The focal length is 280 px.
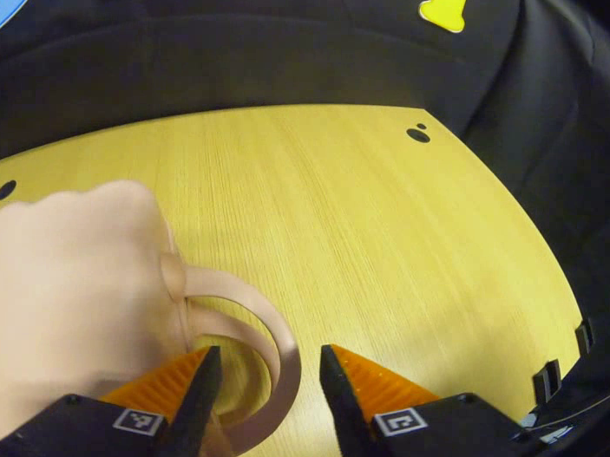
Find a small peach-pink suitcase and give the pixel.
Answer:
(55, 300)

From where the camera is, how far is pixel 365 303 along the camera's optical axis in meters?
0.322

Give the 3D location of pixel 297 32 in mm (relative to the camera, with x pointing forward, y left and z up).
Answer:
(349, 2, 360)

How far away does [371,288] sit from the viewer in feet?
1.100

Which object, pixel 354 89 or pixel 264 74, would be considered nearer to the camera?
pixel 264 74

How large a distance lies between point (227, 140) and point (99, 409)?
1.574 ft

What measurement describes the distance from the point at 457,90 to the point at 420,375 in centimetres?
72.6

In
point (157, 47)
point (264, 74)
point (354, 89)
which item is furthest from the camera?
point (354, 89)

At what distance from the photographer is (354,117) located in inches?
21.97

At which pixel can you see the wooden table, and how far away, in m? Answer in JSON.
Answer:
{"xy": [376, 239], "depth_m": 0.380}

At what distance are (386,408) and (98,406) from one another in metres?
0.103

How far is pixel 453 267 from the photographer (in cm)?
36.9

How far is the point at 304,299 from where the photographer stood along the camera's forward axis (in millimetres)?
315

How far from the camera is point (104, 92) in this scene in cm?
32.4

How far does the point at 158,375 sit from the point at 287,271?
9.60 inches

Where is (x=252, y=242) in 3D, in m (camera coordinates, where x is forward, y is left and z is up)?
(0.354, 0.067, -0.020)

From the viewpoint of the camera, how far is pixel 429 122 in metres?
0.614

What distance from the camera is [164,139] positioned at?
1.464ft

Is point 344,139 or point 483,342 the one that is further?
point 344,139
